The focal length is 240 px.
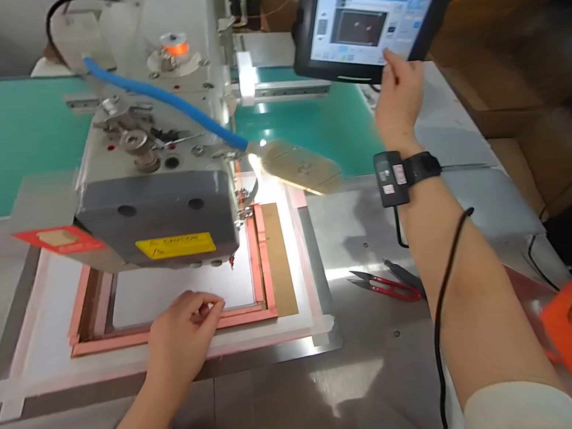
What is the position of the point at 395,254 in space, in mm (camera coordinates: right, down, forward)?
(196, 72, 431)

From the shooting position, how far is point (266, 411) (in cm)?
32.0

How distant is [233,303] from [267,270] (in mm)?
73

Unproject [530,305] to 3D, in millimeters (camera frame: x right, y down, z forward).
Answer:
(682, 255, 673)

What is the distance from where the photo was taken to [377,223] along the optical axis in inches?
17.99

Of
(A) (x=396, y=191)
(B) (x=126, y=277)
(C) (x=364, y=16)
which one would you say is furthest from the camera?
(B) (x=126, y=277)

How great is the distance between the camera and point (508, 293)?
252mm

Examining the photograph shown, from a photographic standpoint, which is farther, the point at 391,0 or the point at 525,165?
the point at 525,165

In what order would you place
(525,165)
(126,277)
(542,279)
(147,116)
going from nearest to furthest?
(147,116) → (126,277) → (542,279) → (525,165)

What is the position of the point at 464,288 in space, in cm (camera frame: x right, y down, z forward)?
(19.1, 8.0, 25.8)

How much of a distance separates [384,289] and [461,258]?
0.16m

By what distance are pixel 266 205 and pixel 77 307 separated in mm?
322

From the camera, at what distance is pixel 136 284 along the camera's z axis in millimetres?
385

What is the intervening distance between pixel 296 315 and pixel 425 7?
484 mm

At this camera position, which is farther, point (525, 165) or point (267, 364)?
point (525, 165)

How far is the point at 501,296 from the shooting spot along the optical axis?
24.9cm

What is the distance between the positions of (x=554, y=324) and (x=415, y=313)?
434mm

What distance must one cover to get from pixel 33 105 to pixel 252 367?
71.5cm

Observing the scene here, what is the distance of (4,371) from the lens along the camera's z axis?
1.069 feet

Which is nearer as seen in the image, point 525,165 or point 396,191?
point 396,191

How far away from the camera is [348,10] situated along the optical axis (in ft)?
1.12

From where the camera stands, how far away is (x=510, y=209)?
0.71 m

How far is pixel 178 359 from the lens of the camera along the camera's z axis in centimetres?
27.2
